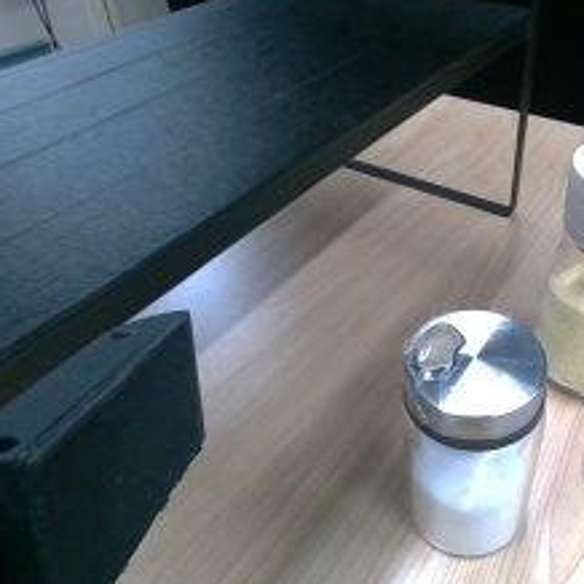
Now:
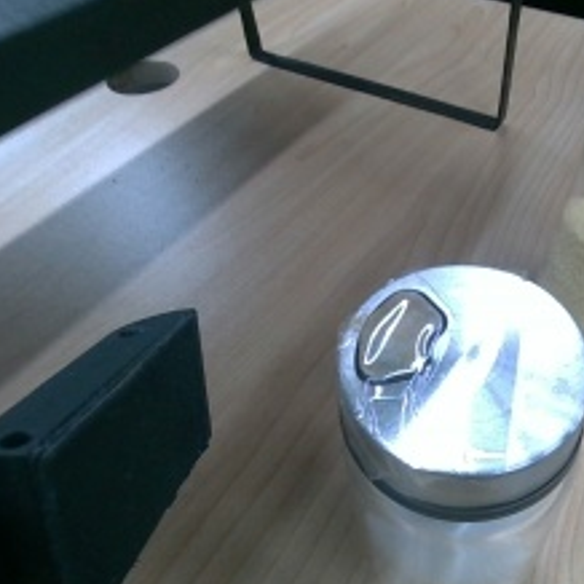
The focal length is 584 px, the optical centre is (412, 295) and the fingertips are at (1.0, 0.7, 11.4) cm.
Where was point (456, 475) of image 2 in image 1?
[468, 417]
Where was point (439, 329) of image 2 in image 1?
[460, 344]
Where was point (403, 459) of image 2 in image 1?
[440, 409]
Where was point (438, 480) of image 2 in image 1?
[458, 421]
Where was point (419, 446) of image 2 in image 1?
[449, 404]
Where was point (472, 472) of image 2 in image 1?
[478, 416]
